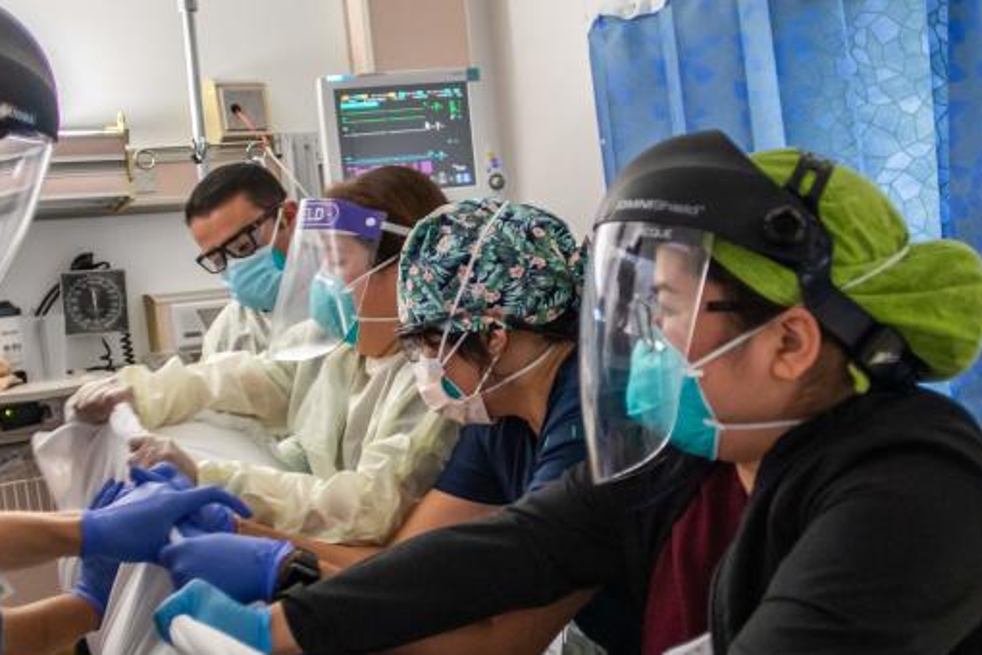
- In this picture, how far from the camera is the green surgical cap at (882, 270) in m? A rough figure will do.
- approximately 0.89 m
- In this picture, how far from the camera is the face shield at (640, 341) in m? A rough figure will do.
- approximately 0.96 m
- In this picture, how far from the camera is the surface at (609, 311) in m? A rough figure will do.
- approximately 0.98 m
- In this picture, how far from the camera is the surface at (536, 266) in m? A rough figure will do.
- approximately 1.30 m
